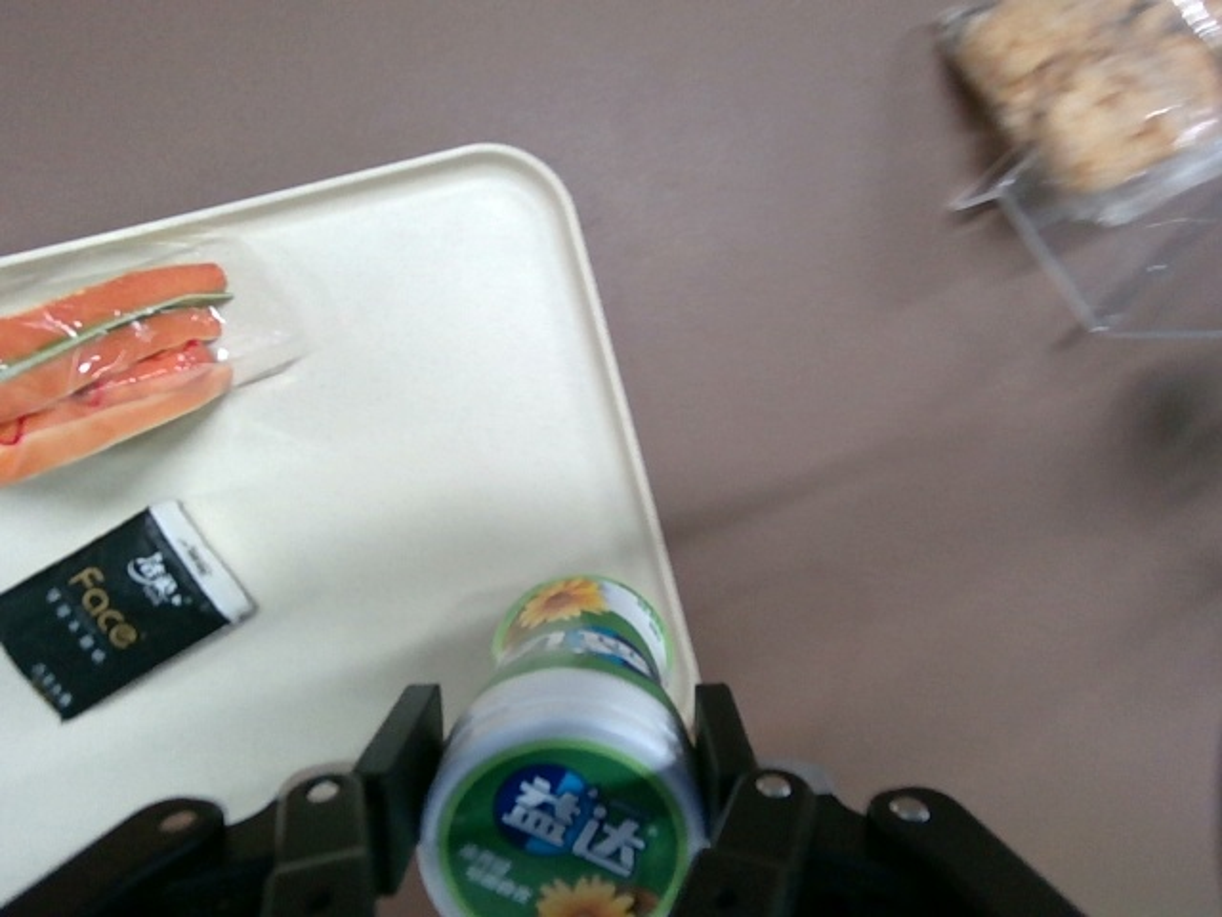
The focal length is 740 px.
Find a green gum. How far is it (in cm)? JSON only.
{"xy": [566, 767], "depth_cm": 13.0}
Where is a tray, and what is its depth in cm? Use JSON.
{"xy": [440, 383], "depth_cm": 30.4}
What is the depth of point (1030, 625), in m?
0.352
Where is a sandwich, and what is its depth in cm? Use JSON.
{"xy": [115, 373], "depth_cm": 23.6}
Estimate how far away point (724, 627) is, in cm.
33.3
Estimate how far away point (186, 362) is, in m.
0.265
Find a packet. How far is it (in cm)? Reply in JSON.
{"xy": [115, 608], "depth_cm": 26.9}
